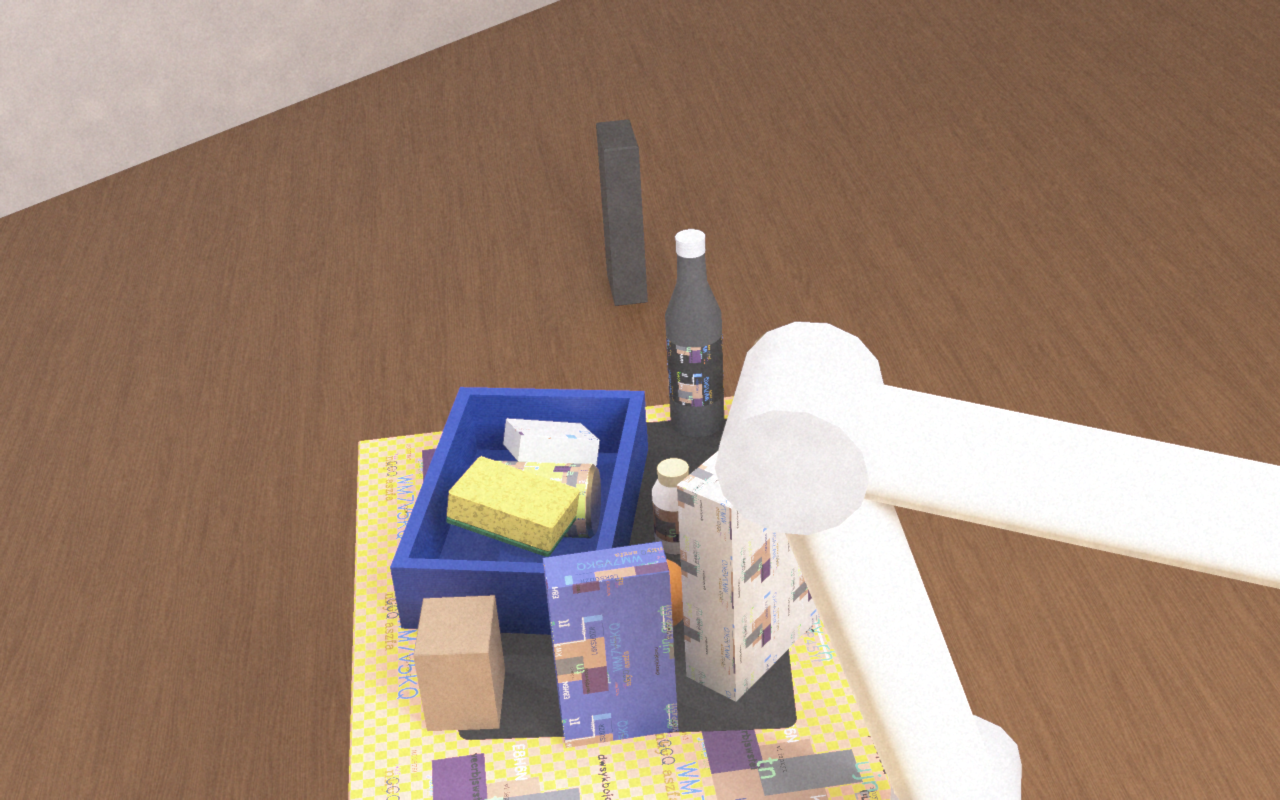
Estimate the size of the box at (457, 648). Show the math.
True span ≈ 11.3 cm
Edges: (456, 597), (461, 729)
Apparent span = √((461 - 456)² + (729 - 597)²) = 132 px
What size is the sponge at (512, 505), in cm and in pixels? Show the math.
True span ≈ 11.7 cm
Edges: (453, 486), (571, 525)
Apparent span = √((571 - 453)² + (525 - 486)²) = 124 px
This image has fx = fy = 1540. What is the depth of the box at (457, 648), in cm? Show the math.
Distance from the camera = focal length · true span / apparent span = 1540 · 11.3 / 132 = 131.8 cm
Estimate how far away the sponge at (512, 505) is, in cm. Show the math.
Distance from the camera = focal length · true span / apparent span = 1540 · 11.7 / 124 = 145.3 cm
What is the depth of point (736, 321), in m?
3.65
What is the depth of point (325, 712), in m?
2.64
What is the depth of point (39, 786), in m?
2.54
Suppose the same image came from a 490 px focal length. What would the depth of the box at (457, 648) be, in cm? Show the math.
Distance from the camera = focal length · true span / apparent span = 490 · 11.3 / 132 = 41.9 cm
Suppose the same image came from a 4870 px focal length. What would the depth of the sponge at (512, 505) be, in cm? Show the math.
Distance from the camera = focal length · true span / apparent span = 4870 · 11.7 / 124 = 459.5 cm
